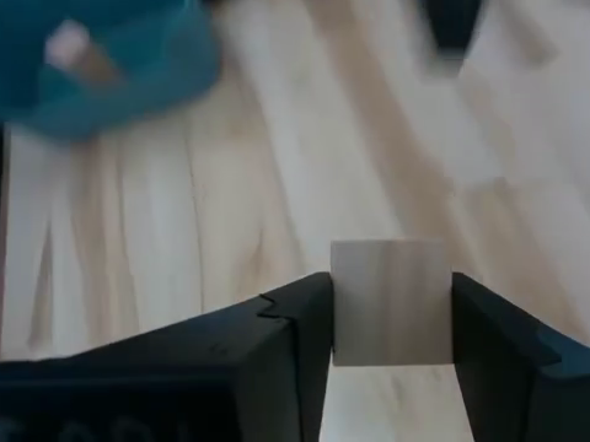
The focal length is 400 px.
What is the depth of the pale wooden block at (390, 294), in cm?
9.4
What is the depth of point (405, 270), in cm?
9.5
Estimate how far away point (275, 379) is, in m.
0.057
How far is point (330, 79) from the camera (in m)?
0.347
